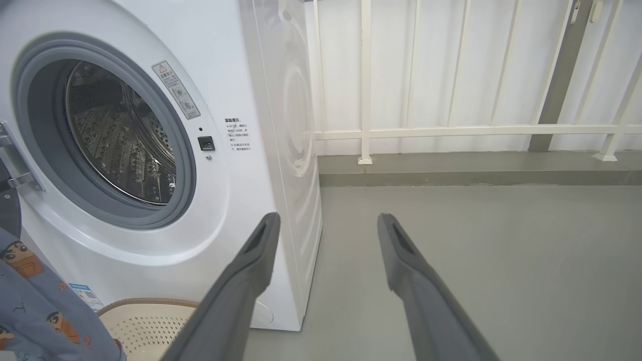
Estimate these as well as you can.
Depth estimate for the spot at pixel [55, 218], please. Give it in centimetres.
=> It's about 47.2 centimetres away.
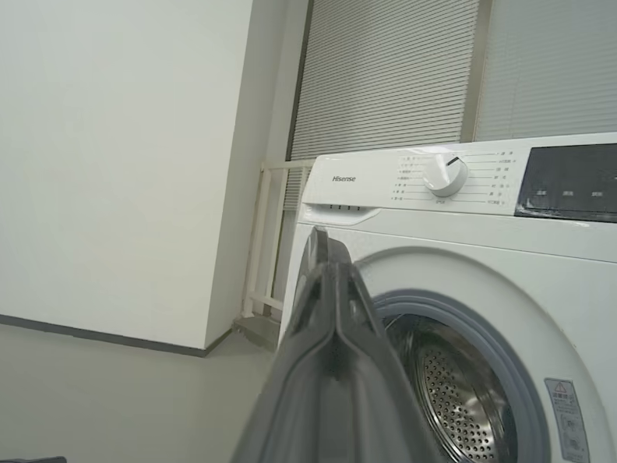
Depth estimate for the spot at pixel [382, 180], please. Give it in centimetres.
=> It's about 47.9 centimetres away.
